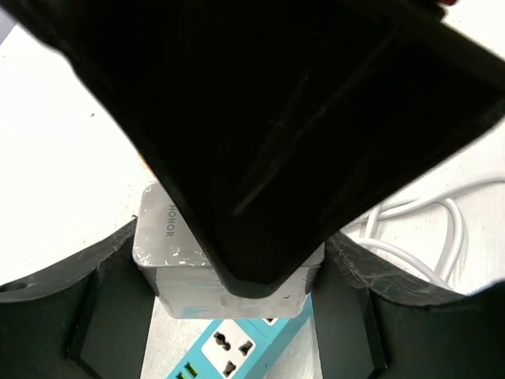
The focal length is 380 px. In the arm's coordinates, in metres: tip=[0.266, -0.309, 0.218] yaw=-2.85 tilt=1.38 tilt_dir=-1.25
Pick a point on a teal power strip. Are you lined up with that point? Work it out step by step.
Teal power strip: at (220, 371)
Spot straight below the gripper: (283, 308)
Error right in the image ≈ -0.044 m
Error up in the image ≈ -0.050 m
Image right, in the arm's axes = (cos(yaw), sin(yaw)) = (cos(-2.85), sin(-2.85)) = (-0.958, -0.287)
Image up, in the arm's axes = (-sin(yaw), cos(yaw)) = (0.287, -0.958)
Move = error right × image right + error up × image up = -0.044 × (-0.958, -0.287) + (-0.050) × (0.287, -0.958) = (0.028, 0.061) m
Target = tip + move = (0.266, -0.309) + (0.028, 0.061) = (0.294, -0.248) m
Length of the move = √(0.028² + 0.061²) = 0.067 m
Lined up (within 0.02 m)? 0.067 ≥ 0.02, so no
